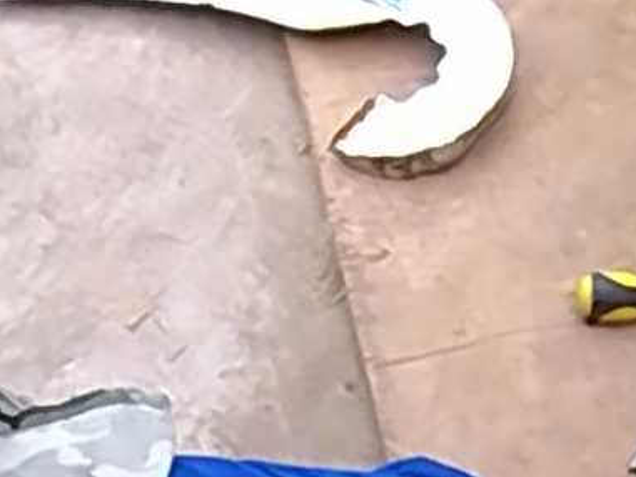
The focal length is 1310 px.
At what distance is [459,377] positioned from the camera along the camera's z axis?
2.714 ft

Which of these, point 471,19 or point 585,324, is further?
point 471,19

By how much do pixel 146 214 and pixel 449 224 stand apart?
0.219 m

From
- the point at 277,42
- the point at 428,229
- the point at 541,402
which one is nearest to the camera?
the point at 541,402

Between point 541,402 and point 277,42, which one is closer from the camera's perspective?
point 541,402

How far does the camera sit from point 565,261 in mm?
867

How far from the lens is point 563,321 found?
0.845 m

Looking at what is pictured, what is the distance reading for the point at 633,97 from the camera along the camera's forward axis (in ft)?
3.081

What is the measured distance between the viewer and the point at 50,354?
877 mm

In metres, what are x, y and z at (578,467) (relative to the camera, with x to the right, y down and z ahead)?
(0.158, 0.139, 0.788)

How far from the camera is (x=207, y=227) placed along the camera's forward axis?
93.7cm

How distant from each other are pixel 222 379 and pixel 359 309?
0.334 feet

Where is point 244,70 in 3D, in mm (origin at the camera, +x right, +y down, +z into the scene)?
(-56, -129, 1016)

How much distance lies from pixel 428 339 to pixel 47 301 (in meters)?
0.266

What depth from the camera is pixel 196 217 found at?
941 millimetres

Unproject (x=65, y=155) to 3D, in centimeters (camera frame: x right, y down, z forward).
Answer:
(-18.7, -6.1, 98.7)

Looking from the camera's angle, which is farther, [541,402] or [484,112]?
[484,112]

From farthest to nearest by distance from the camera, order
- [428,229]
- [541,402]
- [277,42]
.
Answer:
[277,42], [428,229], [541,402]

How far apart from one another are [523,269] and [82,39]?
41.2 cm

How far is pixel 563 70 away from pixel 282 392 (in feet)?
1.074

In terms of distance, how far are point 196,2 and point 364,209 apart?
235 millimetres

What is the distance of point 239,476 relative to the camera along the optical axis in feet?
1.718

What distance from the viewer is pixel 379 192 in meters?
0.916
